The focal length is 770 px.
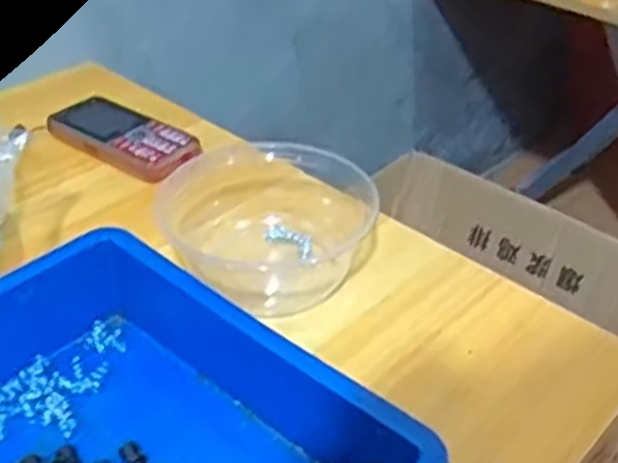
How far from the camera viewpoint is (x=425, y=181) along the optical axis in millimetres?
1184

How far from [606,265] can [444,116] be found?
17.09 inches

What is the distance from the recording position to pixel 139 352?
1.488ft

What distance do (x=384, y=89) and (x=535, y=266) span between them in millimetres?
364

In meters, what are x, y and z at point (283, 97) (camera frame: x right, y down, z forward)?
(-0.035, -0.184, 1.064)

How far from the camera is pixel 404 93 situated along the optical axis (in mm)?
1252

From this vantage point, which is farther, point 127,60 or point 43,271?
point 127,60

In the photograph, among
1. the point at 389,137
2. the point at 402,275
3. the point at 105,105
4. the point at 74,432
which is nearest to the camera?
the point at 74,432

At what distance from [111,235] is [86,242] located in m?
0.016

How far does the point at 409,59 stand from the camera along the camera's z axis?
122.5cm

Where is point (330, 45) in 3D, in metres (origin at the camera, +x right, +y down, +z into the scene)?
(0.030, -0.255, 1.060)

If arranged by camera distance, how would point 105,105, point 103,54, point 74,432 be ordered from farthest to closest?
point 103,54 > point 105,105 > point 74,432

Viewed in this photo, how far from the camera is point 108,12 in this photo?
79.6 centimetres

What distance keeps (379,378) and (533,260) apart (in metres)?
0.706

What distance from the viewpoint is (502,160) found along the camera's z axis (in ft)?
5.295

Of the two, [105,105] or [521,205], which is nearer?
[105,105]

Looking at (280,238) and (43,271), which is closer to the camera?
(43,271)

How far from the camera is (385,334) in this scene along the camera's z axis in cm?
48.7

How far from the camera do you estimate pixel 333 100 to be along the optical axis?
43.78 inches

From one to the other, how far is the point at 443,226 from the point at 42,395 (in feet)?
2.753

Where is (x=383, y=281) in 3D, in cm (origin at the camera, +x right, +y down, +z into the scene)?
(5.1, 3.4, 52.1)

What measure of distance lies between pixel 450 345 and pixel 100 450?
0.684 feet

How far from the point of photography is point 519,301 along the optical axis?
1.609ft
